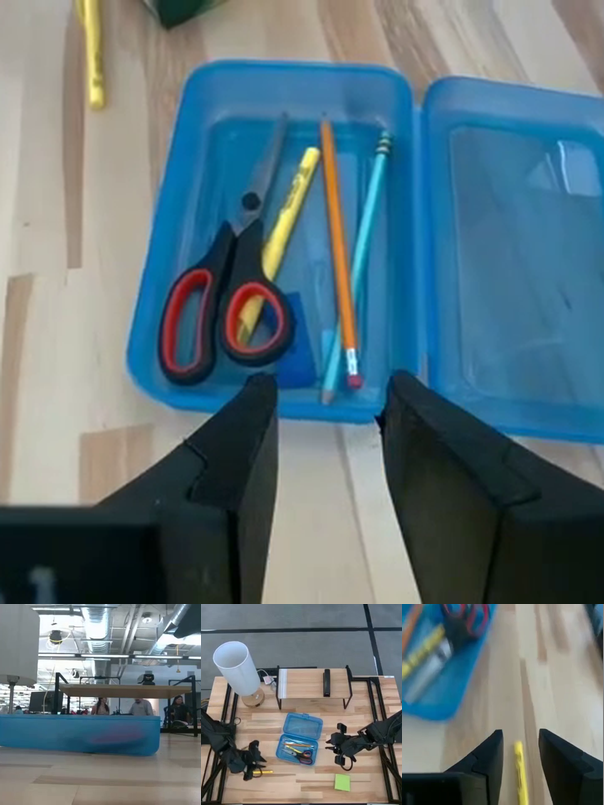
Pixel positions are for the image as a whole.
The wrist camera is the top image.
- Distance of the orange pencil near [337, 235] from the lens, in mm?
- Approx. 317 millimetres
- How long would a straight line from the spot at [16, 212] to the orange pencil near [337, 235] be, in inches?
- Approx. 8.0 inches
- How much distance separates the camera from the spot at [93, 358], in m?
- Approx. 0.291 metres
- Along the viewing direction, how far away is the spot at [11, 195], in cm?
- Approx. 34.0 centimetres
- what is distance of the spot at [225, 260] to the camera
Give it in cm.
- Approx. 30.1 centimetres
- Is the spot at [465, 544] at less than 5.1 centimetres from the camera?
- No
